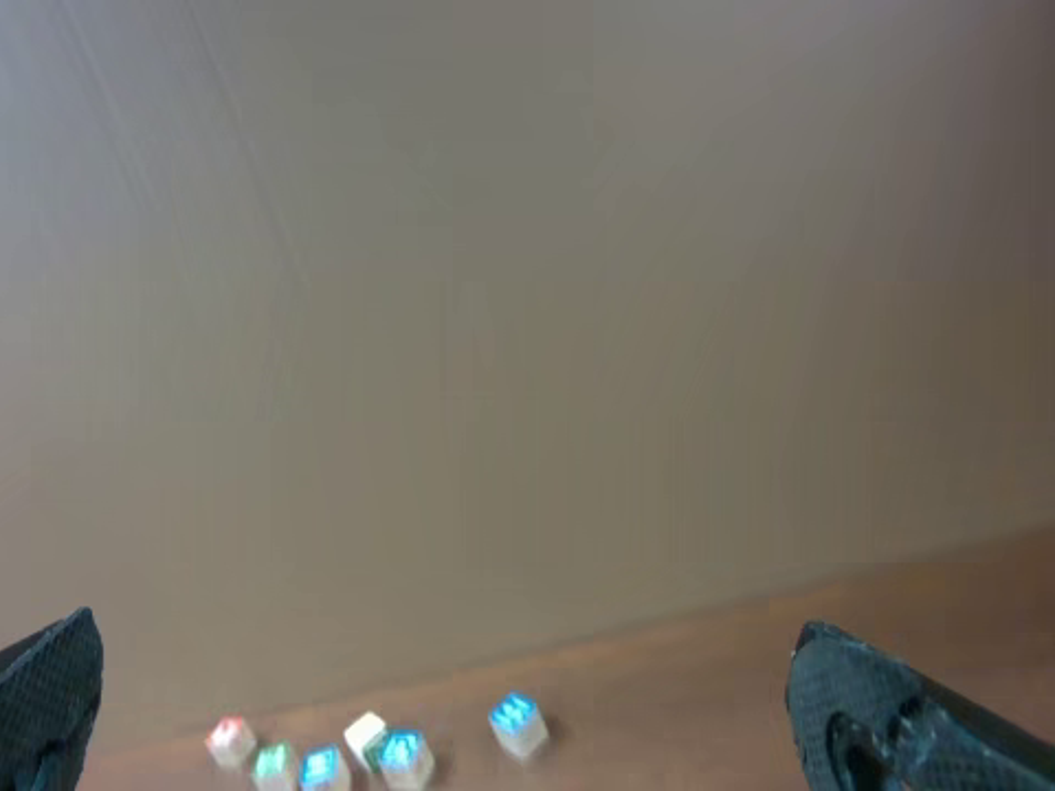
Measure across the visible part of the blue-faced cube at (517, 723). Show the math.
Physical size ≈ 4.2 cm
Opposite edges: (498, 705), (539, 745)
Size in pixels = √((539 - 498)² + (745 - 705)²) = 57 px
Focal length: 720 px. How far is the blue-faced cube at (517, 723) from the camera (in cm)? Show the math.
Depth = focal length × physical size / size in pixels = 720 × 4.2 / 57 = 53.1 cm
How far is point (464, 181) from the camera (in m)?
0.525
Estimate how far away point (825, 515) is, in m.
0.581
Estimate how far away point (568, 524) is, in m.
0.615
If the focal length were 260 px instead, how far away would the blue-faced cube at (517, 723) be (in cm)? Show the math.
Depth = focal length × physical size / size in pixels = 260 × 4.2 / 57 = 19.2 cm
